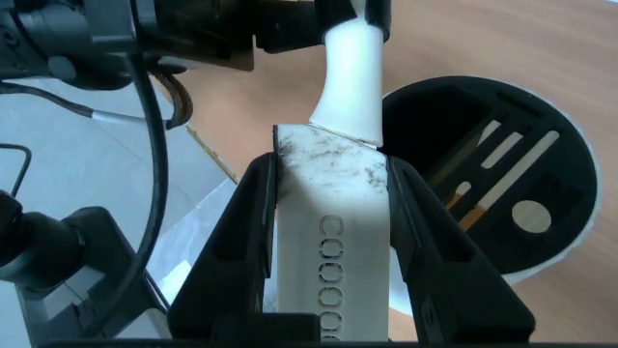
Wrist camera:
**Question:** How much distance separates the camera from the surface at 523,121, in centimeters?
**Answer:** About 20.3 cm from the camera.

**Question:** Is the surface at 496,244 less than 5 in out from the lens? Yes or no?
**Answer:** No.

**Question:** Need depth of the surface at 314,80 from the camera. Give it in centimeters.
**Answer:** Roughly 55.8 cm from the viewpoint.

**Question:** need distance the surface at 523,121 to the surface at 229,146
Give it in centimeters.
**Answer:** I'd say 41.5 cm.

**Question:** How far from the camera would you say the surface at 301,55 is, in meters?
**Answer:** Estimated at 0.601 m.

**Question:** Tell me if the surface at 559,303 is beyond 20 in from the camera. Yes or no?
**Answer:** No.

